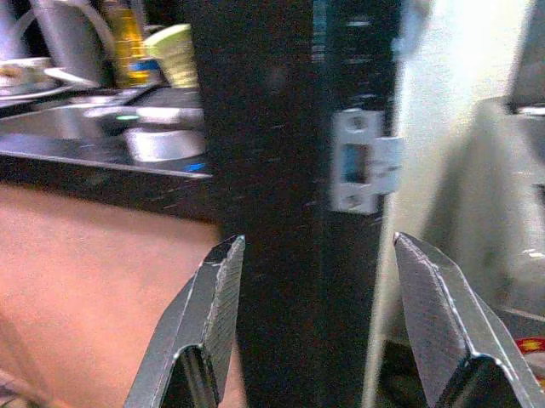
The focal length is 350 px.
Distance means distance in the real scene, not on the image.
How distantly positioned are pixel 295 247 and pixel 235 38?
0.152 m

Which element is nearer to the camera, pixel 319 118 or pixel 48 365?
pixel 319 118

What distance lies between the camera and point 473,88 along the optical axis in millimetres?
745

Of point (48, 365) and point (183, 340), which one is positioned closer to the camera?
point (183, 340)

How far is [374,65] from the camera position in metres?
0.197

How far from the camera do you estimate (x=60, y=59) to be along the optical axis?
0.882 meters

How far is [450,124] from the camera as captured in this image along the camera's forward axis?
786 millimetres

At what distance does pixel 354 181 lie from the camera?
0.230 meters

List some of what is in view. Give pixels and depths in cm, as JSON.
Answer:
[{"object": "black door post", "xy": [281, 171], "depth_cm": 24.3}]

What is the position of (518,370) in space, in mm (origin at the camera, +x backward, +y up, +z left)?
(-62, -30, -43)

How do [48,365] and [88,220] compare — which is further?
[48,365]

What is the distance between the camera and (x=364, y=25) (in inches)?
7.45

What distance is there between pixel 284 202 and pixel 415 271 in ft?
0.542

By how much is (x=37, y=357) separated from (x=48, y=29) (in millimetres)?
796

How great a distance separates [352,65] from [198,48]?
0.096 metres

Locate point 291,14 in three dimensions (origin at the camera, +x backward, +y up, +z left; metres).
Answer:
(-0.193, 0.104, -0.009)

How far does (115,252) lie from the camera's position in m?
0.490

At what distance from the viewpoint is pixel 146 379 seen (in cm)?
6.3
